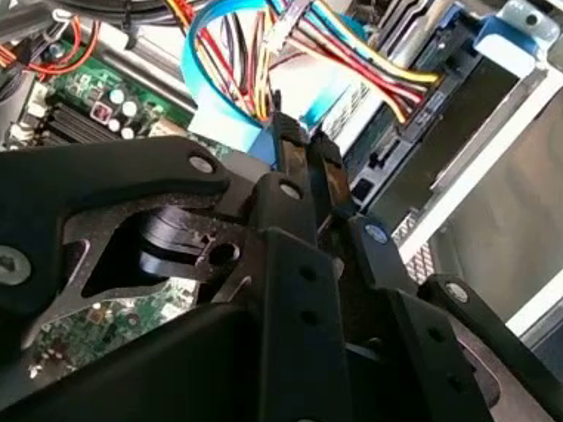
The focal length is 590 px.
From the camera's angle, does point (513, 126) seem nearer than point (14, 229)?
No

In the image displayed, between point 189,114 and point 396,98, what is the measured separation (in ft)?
0.609

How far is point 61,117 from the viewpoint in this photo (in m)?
0.332

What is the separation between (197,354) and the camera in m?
0.079

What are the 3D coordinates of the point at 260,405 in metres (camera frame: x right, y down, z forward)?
(-0.002, 0.022, 0.067)

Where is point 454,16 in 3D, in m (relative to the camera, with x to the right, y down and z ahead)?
(0.050, -0.057, 0.172)

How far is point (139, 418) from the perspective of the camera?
6.6 centimetres

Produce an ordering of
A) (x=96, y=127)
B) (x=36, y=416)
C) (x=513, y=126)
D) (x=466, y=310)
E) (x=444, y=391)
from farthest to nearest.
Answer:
(x=96, y=127) > (x=513, y=126) > (x=466, y=310) > (x=444, y=391) > (x=36, y=416)

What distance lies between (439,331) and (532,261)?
16.2cm

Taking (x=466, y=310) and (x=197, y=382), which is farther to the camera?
(x=466, y=310)

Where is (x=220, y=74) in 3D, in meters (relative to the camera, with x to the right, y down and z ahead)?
(-0.027, -0.061, 0.258)

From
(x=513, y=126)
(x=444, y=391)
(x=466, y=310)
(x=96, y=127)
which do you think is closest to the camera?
(x=444, y=391)

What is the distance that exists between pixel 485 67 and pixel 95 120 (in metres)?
0.234

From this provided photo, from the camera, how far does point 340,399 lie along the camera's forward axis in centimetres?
7.4

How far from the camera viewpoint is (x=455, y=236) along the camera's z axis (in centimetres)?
32.1

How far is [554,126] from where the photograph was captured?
278 mm

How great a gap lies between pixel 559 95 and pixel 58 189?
0.883ft

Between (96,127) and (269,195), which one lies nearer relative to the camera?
(269,195)

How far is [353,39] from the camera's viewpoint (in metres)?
0.163

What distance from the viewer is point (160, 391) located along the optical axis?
0.232 feet

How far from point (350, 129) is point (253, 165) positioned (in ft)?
0.202

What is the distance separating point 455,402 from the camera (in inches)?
3.31
